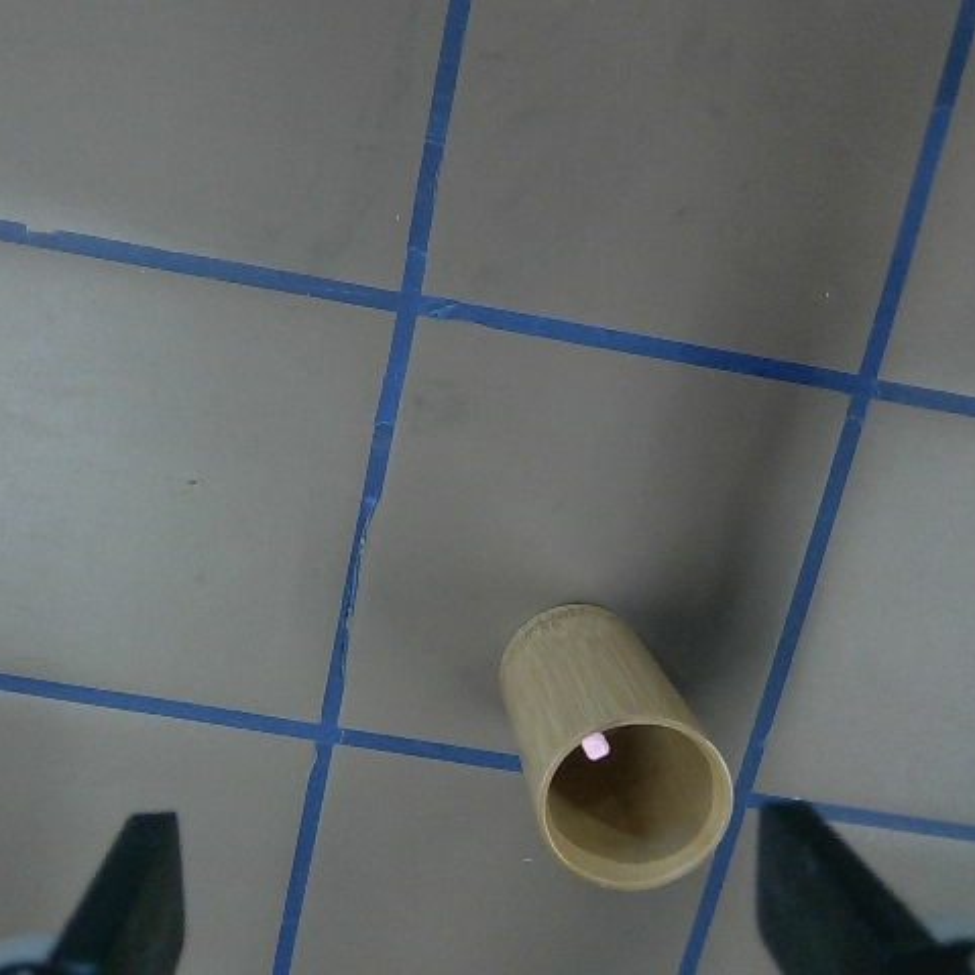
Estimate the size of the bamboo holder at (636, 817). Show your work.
Real span ≈ 14.2 cm
Opposite edges: (518, 631), (683, 871)
Span in the image = √((683 − 518)² + (871 − 631)²) = 291 px
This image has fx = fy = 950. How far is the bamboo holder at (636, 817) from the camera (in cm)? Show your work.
Distance from the camera = focal length × real span / span in the image = 950 × 14.2 / 291 = 46.4 cm
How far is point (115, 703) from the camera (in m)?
0.519
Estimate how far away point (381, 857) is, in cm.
54.2
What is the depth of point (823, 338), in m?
0.475
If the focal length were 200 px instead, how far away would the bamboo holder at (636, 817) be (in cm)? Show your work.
Distance from the camera = focal length × real span / span in the image = 200 × 14.2 / 291 = 9.8 cm
